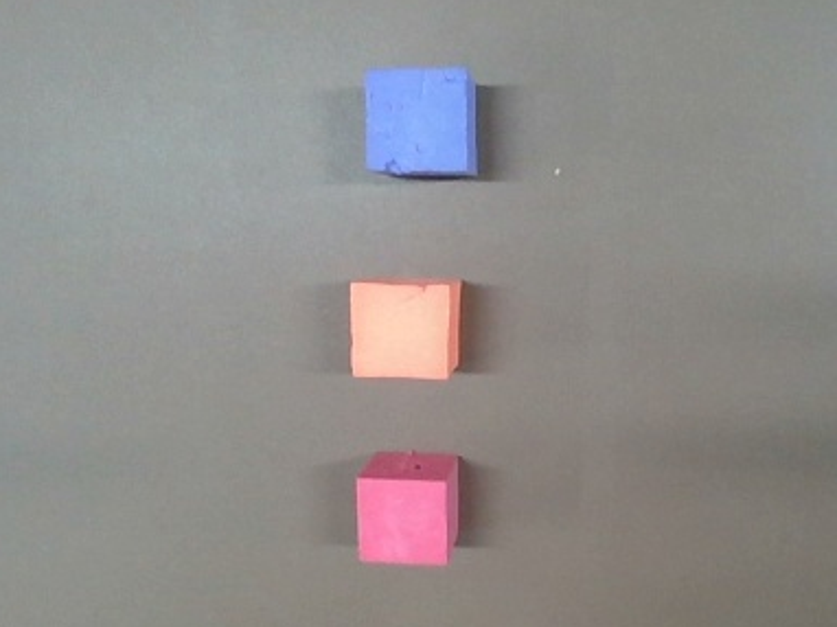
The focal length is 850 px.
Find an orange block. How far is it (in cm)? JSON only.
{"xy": [404, 329], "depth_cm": 52.9}
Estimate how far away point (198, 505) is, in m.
0.628
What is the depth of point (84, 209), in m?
0.586
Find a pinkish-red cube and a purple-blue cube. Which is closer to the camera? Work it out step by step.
Pinkish-red cube: pixel (406, 509), depth ≈ 55.7 cm
Purple-blue cube: pixel (421, 123), depth ≈ 50.2 cm
Depths: 50.2 < 55.7
Closer to the camera: purple-blue cube
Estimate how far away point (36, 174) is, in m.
0.583
